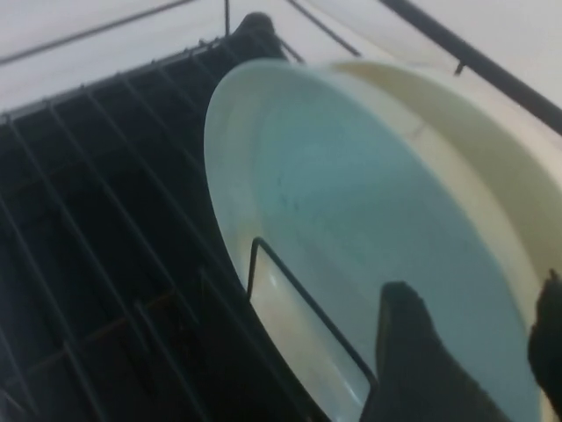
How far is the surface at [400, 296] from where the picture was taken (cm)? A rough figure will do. about 10 cm
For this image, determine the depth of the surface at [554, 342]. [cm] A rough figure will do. about 11 cm
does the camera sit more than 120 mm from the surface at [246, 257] yes
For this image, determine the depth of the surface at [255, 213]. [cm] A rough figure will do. about 27 cm
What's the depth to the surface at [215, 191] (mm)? about 265 mm
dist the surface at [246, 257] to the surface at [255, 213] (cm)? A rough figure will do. about 3 cm
